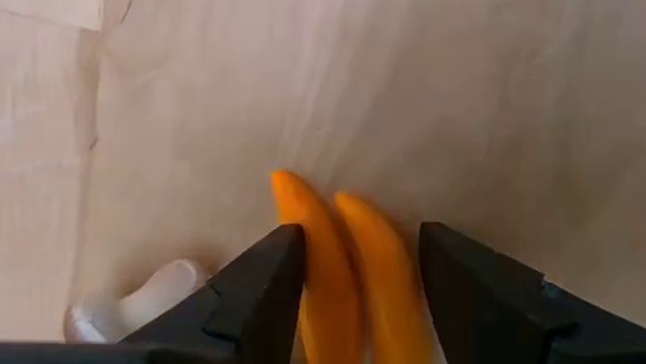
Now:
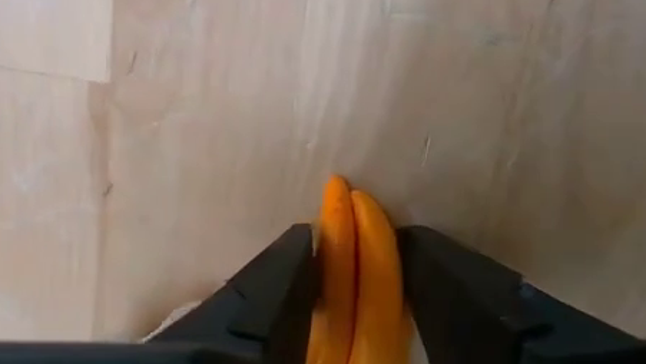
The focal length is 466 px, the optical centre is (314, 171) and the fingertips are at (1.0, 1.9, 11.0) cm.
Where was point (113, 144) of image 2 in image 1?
[102, 95]
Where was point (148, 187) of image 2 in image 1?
[137, 142]
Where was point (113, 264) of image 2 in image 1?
[96, 222]
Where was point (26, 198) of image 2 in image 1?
[4, 148]
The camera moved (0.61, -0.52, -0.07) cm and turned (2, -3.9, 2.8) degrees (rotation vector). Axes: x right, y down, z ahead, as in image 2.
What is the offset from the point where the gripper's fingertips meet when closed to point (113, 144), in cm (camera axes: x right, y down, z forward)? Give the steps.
Match in image 1: (102, 95)
Lens distortion: small
Corrected for the turn = (102, 95) rotated by (-2, 3.9, -2.8) degrees = (137, 123)
Shift in x = 137 - 113 = 24 px
Pixels from centre = 137 - 314 = -177 px
Depth = (focal length · move right - pixels from centre · move ahead) / shift = (466 · 0.61 - (-177) · (-0.07)) / 24 = (284.26 - 12.39) / 24 = 271.87 / 24 = 11.3 cm
Right of the camera = (x - centre x) · depth / focal length = (113 - 314) · 11.3 / 466 = -4.9 cm
Down from the camera = (y - centre y) · depth / focal length = (144 - 171) · 11.3 / 466 = -0.7 cm
Offset = (right, down, depth) - fingertips = (-4.9, -0.7, 11.3) - (1.0, 1.9, 11.0) = (-5.9, -2.6, 0.3) cm
If I closed now, would that point be between the fingertips? no
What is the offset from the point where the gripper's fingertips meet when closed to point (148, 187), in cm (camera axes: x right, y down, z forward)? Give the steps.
Match in image 1: (137, 142)
Lens distortion: small
Corrected for the turn = (137, 142) rotated by (-2, 3.9, -2.8) degrees = (172, 166)
Shift in x = 172 - 148 = 24 px
Pixels from centre = 172 - 314 = -142 px
Depth = (focal length · move right - pixels from centre · move ahead) / shift = (466 · 0.61 - (-142) · (-0.07)) / 24 = (284.26 - 9.94) / 24 = 274.32 / 24 = 11.4 cm
Right of the camera = (x - centre x) · depth / focal length = (148 - 314) · 11.4 / 466 = -4.1 cm
Down from the camera = (y - centre y) · depth / focal length = (187 - 171) · 11.4 / 466 = 0.4 cm
Offset = (right, down, depth) - fingertips = (-4.1, 0.4, 11.4) - (1.0, 1.9, 11.0) = (-5.1, -1.5, 0.4) cm
If I closed now, would that point be between the fingertips? no
